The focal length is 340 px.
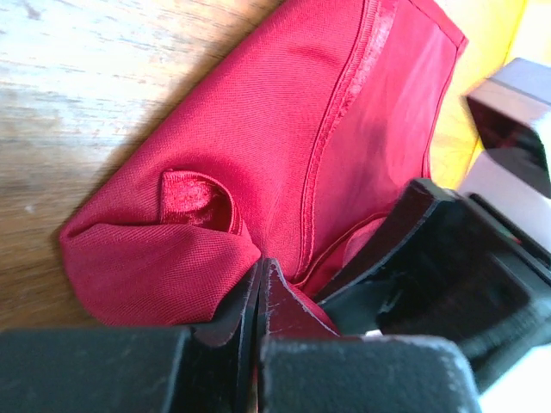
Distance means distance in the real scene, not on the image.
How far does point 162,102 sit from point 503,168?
0.14 metres

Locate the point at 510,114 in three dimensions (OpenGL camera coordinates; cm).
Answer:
(8.4, 3.4, -12.1)

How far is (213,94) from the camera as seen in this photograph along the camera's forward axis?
0.340 feet

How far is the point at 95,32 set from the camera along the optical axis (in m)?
0.08

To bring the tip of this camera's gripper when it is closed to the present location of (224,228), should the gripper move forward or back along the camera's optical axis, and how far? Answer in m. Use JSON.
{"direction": "back", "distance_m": 0.032}

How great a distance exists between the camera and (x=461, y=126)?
38.1cm

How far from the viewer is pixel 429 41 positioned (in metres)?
0.22

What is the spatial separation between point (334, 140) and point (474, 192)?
0.07 metres

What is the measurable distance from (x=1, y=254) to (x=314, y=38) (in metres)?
0.12

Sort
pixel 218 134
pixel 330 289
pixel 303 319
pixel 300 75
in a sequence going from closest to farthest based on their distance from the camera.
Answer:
pixel 303 319, pixel 218 134, pixel 300 75, pixel 330 289

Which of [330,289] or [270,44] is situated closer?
[270,44]

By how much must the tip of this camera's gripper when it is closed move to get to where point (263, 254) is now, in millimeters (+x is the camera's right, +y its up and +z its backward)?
(0, 4, -7)

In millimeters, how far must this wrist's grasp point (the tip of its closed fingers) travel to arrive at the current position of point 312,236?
52

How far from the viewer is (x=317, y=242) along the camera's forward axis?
0.20 metres

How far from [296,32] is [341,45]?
32 millimetres

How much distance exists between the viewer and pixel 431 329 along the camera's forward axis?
0.451 ft

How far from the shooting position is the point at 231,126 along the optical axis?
0.12m

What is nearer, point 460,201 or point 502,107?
point 502,107

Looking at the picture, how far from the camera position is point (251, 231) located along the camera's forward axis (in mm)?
143

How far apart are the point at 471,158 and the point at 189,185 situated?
505mm

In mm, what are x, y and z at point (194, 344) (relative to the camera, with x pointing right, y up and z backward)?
(-10, -15, -38)

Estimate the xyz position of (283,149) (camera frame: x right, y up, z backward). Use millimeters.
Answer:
(1, 26, -146)

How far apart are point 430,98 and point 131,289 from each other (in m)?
0.25

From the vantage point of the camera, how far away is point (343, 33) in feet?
0.48

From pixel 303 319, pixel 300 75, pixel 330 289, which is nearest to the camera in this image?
pixel 303 319

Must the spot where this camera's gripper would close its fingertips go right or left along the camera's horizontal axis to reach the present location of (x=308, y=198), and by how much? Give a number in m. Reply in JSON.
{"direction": "right", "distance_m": 0.022}

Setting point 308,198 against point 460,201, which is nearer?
point 460,201
